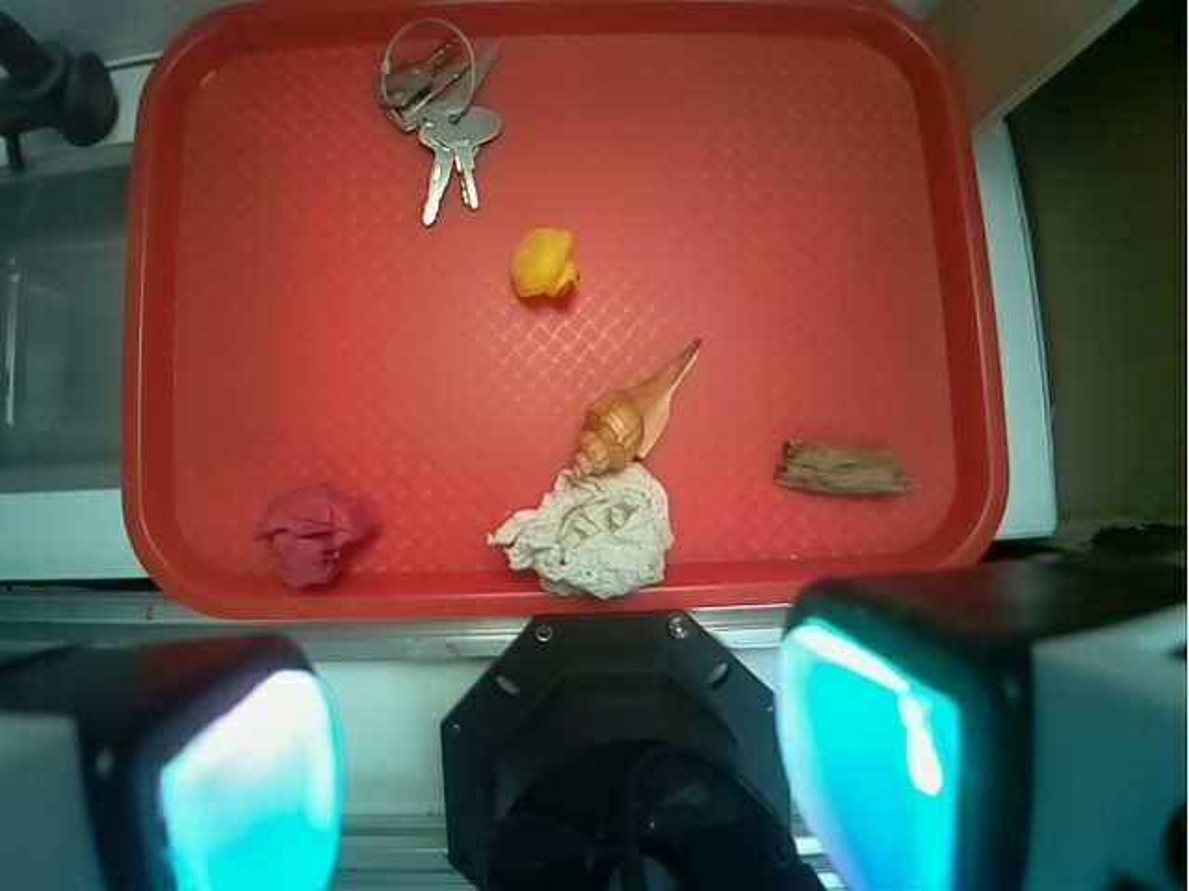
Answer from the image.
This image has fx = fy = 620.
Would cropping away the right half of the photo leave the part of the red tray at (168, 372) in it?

Yes

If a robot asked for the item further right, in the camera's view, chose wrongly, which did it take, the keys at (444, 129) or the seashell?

The keys

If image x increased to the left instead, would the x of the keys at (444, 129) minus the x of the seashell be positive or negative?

Positive

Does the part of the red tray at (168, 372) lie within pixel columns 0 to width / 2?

Yes

